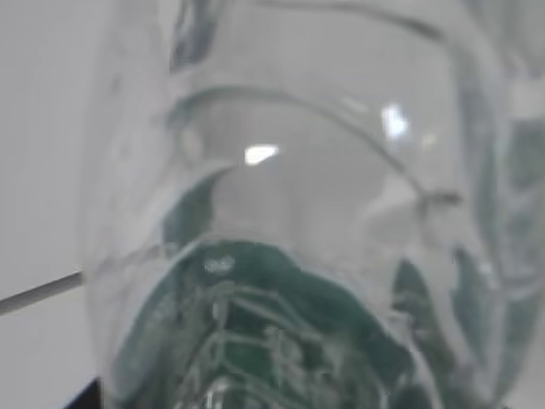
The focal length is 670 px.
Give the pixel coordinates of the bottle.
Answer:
[320, 235]

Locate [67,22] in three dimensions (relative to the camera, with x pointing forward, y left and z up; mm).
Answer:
(373, 113, 100)

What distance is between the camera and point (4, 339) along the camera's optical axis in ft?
1.17

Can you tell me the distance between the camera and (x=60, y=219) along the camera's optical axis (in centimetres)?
37.2

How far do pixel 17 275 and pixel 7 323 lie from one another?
0.083ft

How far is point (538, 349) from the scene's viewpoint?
26.3 cm

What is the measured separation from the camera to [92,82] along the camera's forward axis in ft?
1.24

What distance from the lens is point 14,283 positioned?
35.6 centimetres

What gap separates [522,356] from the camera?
0.27 metres

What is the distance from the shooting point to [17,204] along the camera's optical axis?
0.36 m

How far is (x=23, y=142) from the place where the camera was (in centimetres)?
35.8

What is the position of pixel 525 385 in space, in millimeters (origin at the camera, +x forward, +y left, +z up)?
(273, -102, -73)
